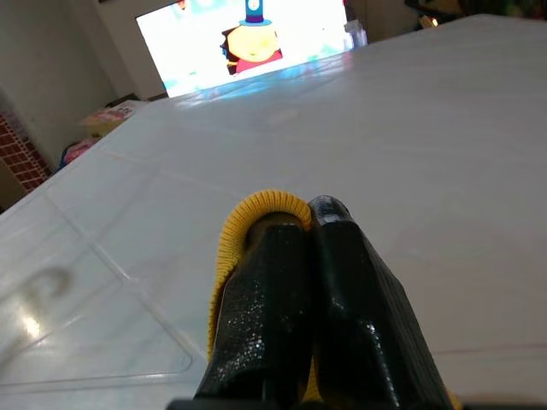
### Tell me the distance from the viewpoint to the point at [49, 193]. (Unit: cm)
46.3

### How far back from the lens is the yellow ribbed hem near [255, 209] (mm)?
85

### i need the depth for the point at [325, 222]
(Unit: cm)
7.7

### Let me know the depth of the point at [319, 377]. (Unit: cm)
6.7

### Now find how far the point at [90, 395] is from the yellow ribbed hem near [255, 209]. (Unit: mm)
142

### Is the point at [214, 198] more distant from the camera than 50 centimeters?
no

